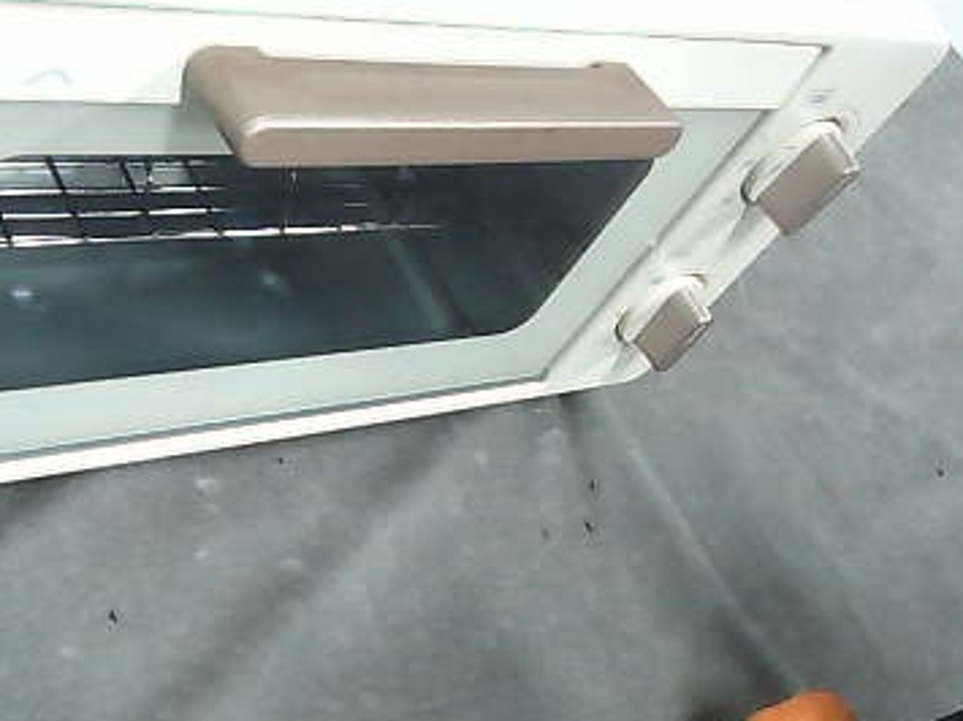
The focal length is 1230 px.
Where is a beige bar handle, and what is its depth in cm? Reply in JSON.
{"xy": [280, 109], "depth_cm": 25.4}
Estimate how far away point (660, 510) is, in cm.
53.9
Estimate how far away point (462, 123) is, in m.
0.28
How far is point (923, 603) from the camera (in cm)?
58.1
